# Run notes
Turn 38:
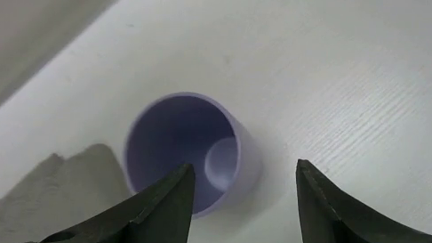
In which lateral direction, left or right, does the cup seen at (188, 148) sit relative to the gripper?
Left.
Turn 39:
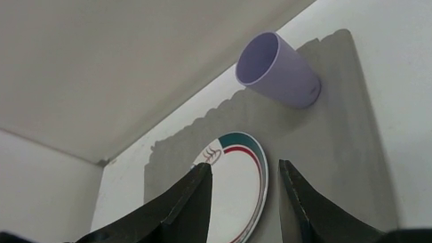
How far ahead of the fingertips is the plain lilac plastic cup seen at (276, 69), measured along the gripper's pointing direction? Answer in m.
Around 0.240 m.
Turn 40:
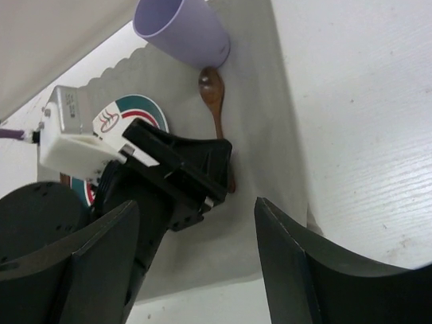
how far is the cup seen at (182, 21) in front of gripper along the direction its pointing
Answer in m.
Around 0.233 m.
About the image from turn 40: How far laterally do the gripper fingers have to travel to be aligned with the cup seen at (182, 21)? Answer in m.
Left by 0.019 m.
